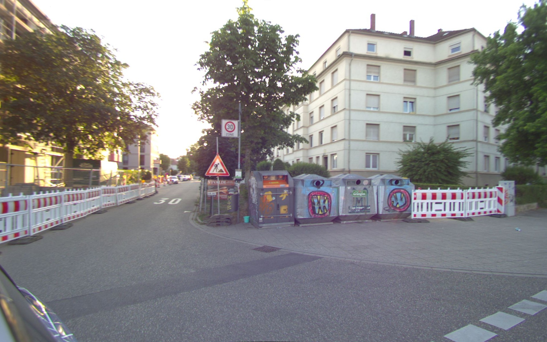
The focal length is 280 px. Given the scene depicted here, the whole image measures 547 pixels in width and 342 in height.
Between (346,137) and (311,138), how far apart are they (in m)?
10.1

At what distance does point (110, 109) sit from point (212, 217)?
927cm

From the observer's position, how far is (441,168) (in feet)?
55.8

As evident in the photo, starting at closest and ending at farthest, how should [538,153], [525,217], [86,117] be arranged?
[525,217]
[538,153]
[86,117]

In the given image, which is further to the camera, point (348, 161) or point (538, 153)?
point (348, 161)

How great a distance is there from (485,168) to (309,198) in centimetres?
2938

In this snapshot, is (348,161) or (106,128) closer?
(106,128)

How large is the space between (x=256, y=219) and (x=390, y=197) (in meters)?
4.72

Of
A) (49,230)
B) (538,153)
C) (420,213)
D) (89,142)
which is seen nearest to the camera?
(49,230)

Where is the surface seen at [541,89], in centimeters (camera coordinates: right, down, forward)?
(1328, -383, 1389)

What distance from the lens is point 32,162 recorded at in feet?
72.2

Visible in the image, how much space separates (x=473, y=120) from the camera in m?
28.1

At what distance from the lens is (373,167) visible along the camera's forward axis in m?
29.7

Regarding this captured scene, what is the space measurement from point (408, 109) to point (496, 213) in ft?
72.4

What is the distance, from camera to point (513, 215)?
11.4 meters

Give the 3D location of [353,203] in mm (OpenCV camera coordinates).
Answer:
(2842, 1105, 9566)

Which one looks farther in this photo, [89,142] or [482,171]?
[482,171]

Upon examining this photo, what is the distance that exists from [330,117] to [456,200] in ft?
74.6

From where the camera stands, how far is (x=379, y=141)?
2958 cm

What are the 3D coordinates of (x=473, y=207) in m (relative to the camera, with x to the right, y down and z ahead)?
(7.55, 1.35, 10.48)

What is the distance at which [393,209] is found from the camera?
32.5 ft

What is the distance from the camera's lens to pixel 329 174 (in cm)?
3199

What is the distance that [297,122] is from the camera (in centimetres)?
1257
